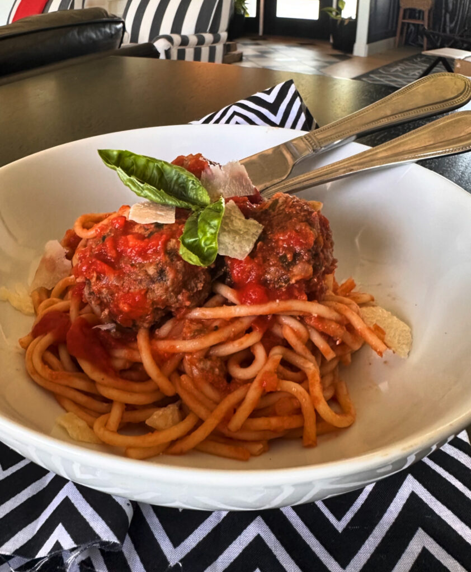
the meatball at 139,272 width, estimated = 5 centimetres
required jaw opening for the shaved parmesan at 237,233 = 2 centimetres
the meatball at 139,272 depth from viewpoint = 30 centimetres
